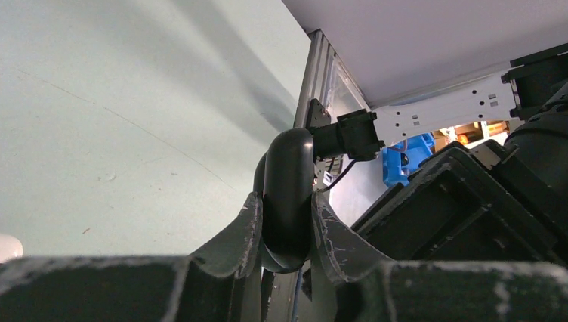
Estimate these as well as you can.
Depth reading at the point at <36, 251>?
About 10.6 in.

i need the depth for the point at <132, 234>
I'd say 13.1 in.

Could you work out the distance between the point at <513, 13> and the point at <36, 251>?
Straight line: 34.8 in.

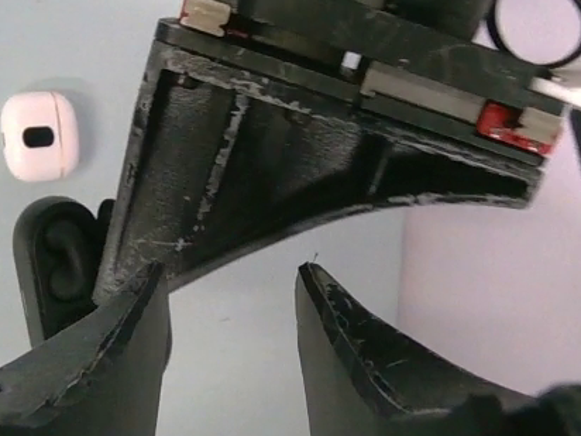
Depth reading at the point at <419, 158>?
About 6.1 in.

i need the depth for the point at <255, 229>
I'd say 6.6 in.

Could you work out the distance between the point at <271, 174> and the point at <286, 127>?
Straight line: 0.5 in.

